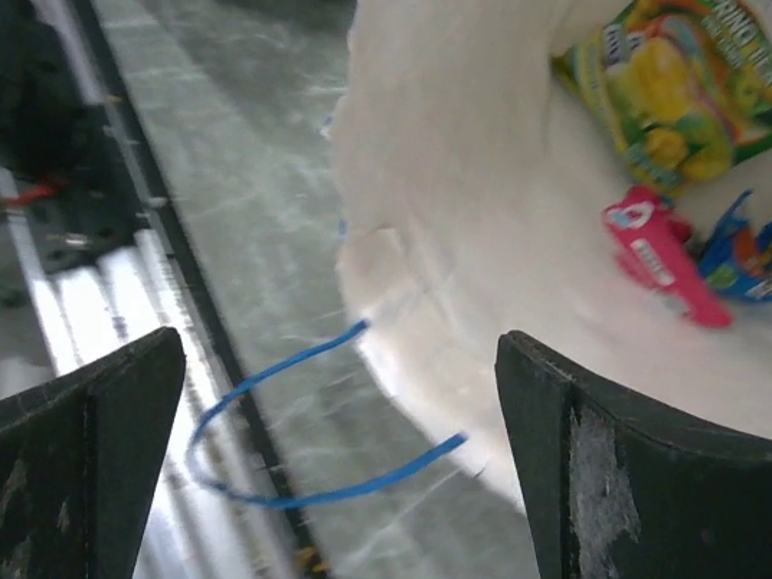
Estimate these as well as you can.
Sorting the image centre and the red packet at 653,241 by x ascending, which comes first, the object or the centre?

the centre

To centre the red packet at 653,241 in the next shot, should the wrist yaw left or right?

right

